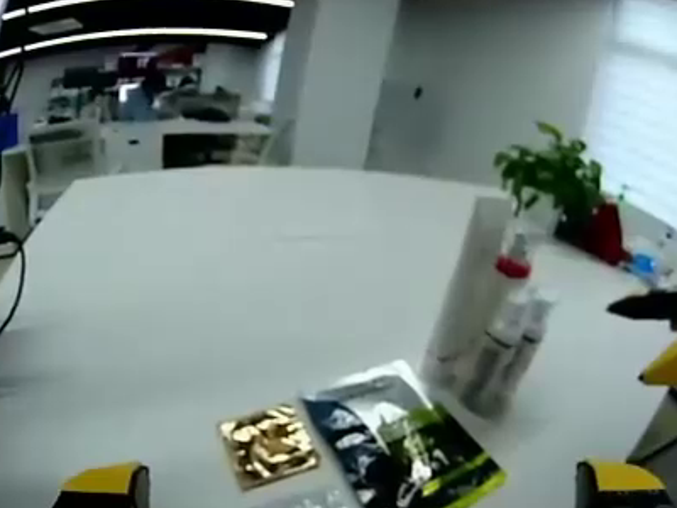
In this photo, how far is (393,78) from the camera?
361.0 centimetres

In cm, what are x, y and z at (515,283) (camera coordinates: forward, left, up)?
(30.6, -16.4, -2.4)

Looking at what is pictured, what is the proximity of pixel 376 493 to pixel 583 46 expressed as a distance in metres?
3.00

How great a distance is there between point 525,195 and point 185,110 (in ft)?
10.80

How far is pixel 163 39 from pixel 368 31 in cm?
390.0

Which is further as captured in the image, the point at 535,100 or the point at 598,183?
the point at 535,100

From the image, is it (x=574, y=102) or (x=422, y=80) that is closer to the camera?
(x=574, y=102)

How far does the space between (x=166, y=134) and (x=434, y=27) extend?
275.1 cm

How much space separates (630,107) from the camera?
1.68m

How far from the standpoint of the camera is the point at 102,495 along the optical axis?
2.56 inches

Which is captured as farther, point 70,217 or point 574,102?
point 574,102

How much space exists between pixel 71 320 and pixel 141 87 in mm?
3372

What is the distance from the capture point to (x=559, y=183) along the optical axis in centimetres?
89.4

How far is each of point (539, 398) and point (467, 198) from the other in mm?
1043

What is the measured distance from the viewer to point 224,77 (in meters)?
5.26

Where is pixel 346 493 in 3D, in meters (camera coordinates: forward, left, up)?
(0.212, -0.003, -0.167)

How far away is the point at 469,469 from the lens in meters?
0.23

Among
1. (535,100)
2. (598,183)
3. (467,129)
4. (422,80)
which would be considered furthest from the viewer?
(422,80)

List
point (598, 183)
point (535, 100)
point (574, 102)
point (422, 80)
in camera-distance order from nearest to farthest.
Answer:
point (598, 183) < point (574, 102) < point (535, 100) < point (422, 80)

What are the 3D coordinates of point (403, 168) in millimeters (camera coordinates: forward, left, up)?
(3633, -662, 900)

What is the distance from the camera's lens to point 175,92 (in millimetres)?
3479

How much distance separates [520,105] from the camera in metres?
2.44

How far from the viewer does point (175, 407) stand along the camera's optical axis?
0.26 m
